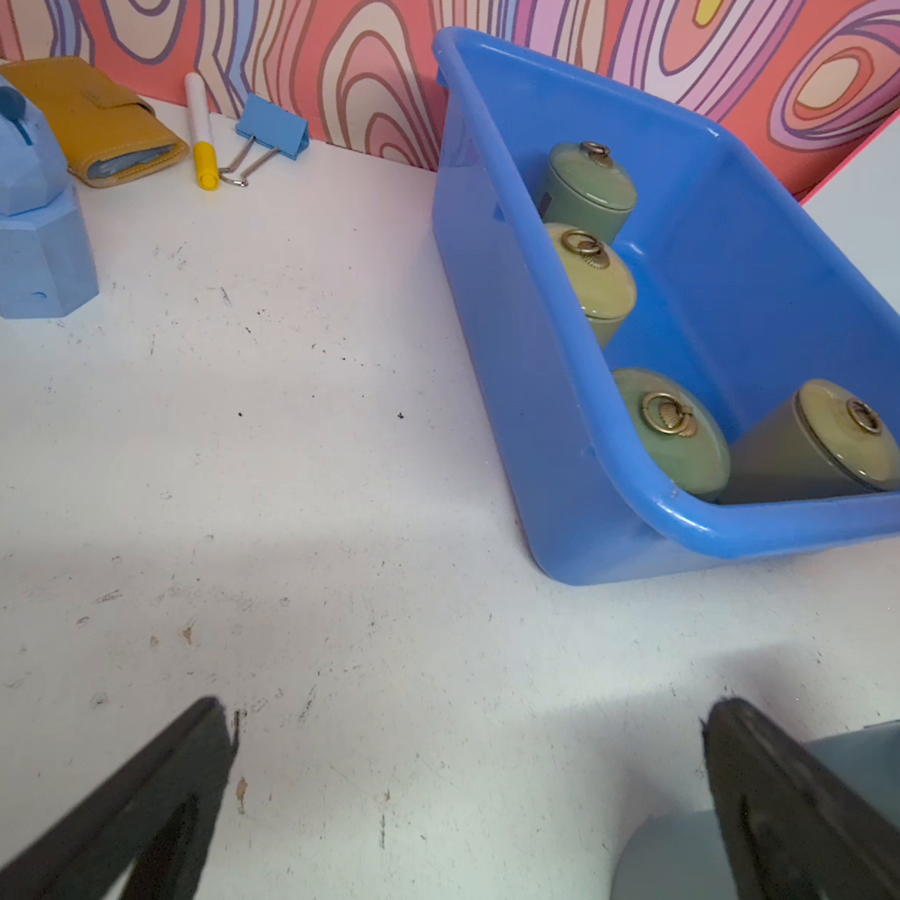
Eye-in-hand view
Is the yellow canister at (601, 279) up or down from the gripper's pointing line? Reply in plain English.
The gripper should go up.
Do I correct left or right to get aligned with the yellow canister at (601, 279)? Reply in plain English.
My answer: right.
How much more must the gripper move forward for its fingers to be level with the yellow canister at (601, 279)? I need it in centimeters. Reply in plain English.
I'd say 24.8 centimetres.
